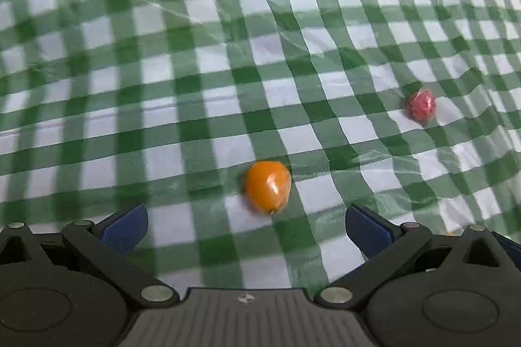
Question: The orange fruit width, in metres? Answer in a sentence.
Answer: That'd be about 0.037 m.

